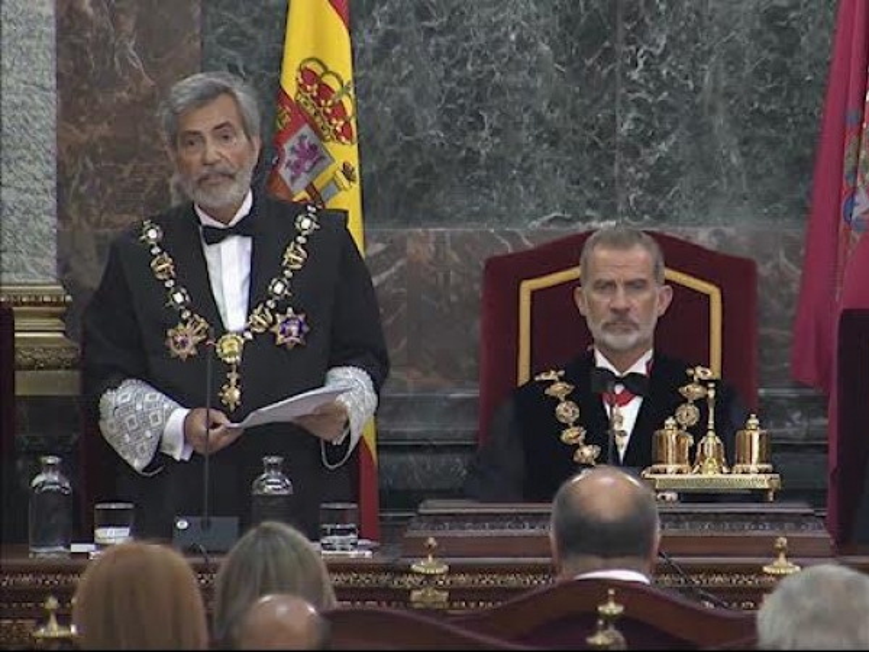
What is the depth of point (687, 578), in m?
15.055
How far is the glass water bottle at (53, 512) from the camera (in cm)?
1573.4
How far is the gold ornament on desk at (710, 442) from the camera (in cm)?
1648.4
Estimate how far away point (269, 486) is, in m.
15.773
